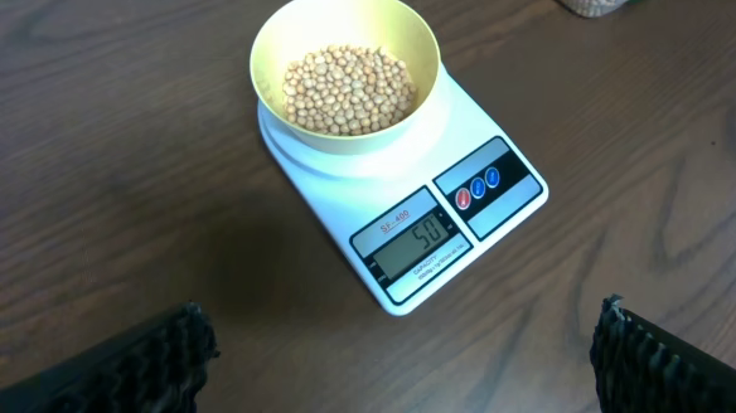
- What lateral offset do the fingertips have to make up to be aligned with the pale-yellow bowl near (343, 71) in inches? Answer in a sentence.
- Relative to the jaws, the side-to-side position of the pale-yellow bowl is 2 inches to the left.
- How much farther forward along the approach axis is the white scale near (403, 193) than the fingertips in inches? Answer in a sentence.
- Along the gripper's pointing direction, the white scale lies ahead of the fingertips by 7 inches.
- How far ahead of the fingertips, in the direction they point, is the pale-yellow bowl in inches? Answer in a sentence.
- Projected onto the approach axis, the distance from the fingertips to the pale-yellow bowl comes to 9 inches.
- wrist cam says up or down from the gripper axis for the pale-yellow bowl? Answer in a sentence.
- In the gripper's camera frame, the direction toward the pale-yellow bowl is up.
